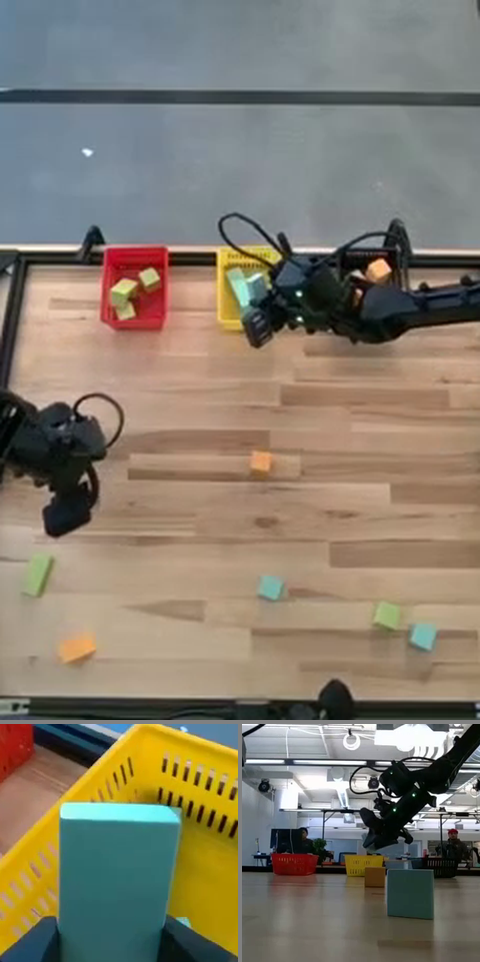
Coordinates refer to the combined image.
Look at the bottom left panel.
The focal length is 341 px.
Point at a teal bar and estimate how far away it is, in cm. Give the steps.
Position in the image: (119, 882)
Edge pixels: (59, 904), (167, 905)
Size in pixels = sqrt((167 - 59)^2 + (905 - 904)^2) = 108 px
True size: about 2.9 cm
Depth = focal length * true size / size in pixels = 341 * 2.9 / 108 = 9.2 cm
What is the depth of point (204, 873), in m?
0.197
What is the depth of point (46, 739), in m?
0.278
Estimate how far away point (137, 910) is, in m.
0.091
